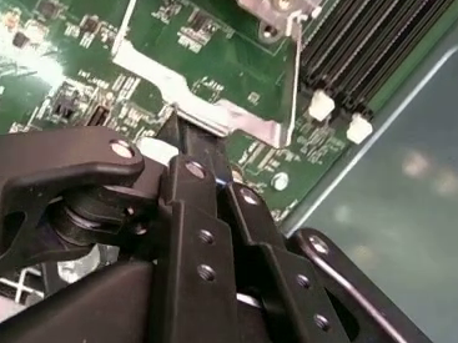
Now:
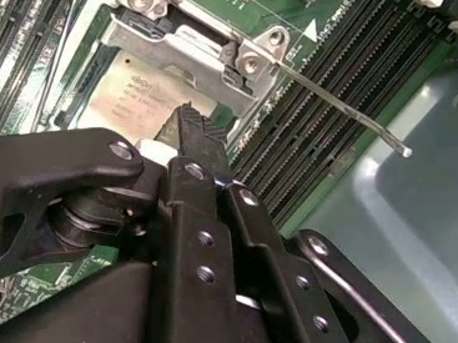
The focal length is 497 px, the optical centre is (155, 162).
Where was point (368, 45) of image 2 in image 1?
out of view
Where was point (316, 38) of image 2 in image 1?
out of view
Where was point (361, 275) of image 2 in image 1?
on the gripper
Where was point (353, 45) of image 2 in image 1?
out of view
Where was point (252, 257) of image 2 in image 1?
on the gripper
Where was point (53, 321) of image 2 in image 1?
on the gripper
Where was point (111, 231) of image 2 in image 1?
on the gripper
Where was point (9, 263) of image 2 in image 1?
on the gripper
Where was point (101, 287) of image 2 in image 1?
on the gripper
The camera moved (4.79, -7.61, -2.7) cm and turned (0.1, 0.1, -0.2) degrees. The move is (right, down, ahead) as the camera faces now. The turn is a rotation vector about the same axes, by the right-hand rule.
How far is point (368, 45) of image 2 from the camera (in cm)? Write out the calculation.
Same point in image 1: out of view, so can't triangulate
Depth: about 18.1 cm
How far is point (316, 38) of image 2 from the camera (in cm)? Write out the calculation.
Same point in image 1: out of view, so can't triangulate
Depth: about 18.2 cm
